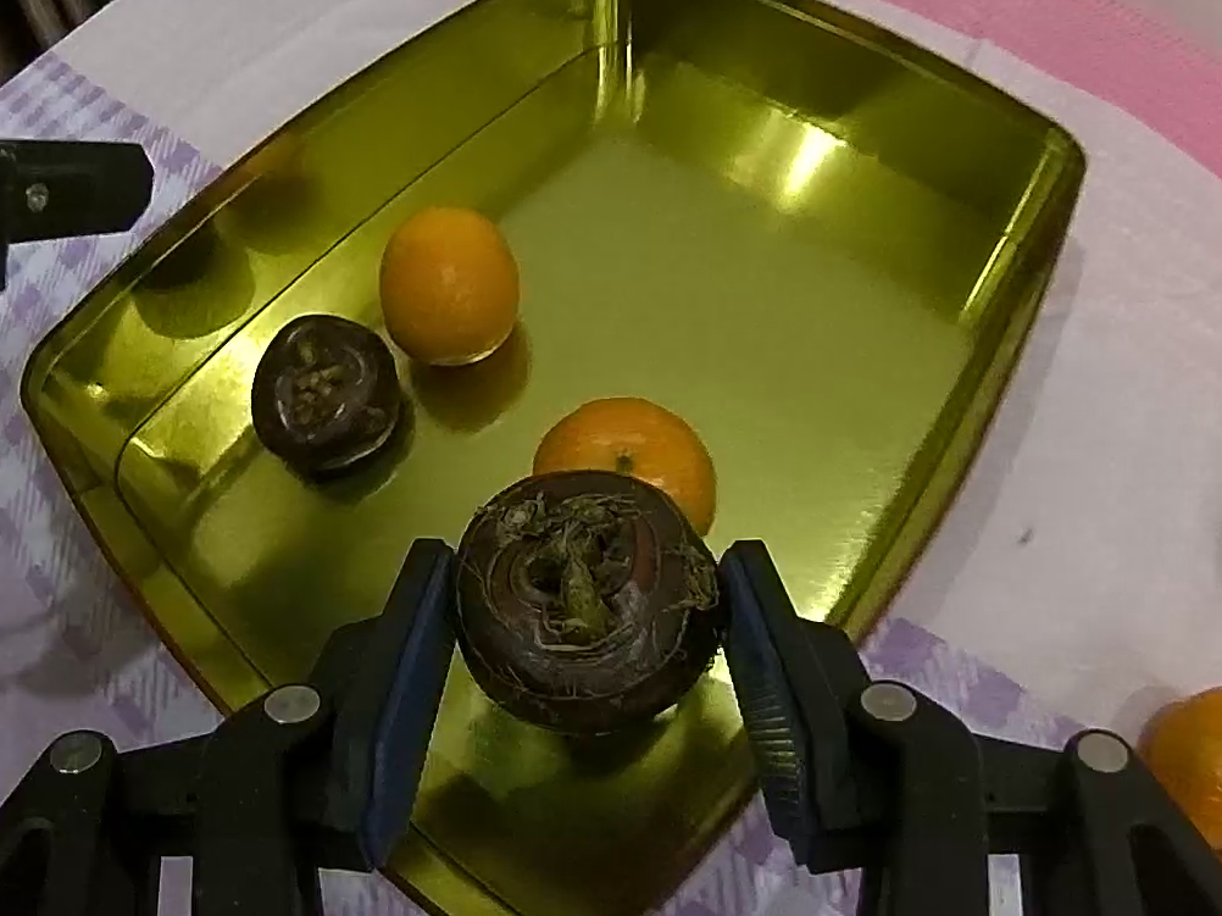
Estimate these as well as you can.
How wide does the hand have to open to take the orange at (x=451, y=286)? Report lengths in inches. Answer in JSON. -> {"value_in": 1.3}
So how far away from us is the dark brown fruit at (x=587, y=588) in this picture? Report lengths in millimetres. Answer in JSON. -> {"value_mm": 104}
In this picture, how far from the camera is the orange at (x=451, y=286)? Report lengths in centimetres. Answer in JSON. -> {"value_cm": 17.3}
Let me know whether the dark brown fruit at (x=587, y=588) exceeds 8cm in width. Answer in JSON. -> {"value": false}
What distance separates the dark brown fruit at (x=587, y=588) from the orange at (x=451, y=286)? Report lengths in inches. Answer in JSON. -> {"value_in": 3.6}
